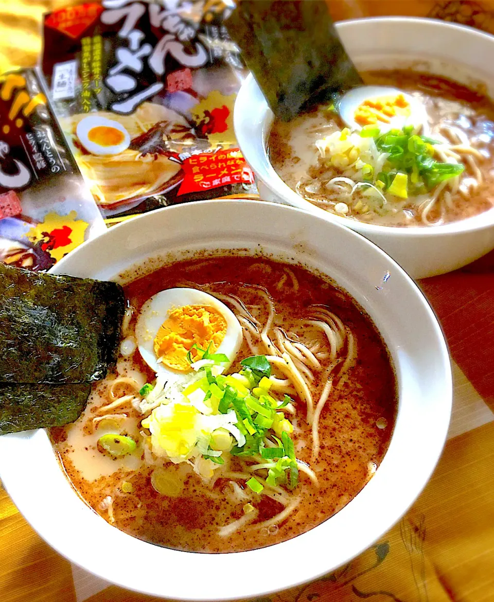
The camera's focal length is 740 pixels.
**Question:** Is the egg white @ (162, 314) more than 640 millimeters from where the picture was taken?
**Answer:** No

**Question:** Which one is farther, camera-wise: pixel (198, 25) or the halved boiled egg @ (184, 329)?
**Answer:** Pixel (198, 25)

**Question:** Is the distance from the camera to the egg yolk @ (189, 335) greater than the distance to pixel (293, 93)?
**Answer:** No

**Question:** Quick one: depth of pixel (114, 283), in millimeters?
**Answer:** 344 millimeters

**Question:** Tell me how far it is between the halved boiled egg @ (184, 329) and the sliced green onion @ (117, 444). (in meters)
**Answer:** 0.062 meters

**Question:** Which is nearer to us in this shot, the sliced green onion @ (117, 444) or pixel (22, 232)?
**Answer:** The sliced green onion @ (117, 444)

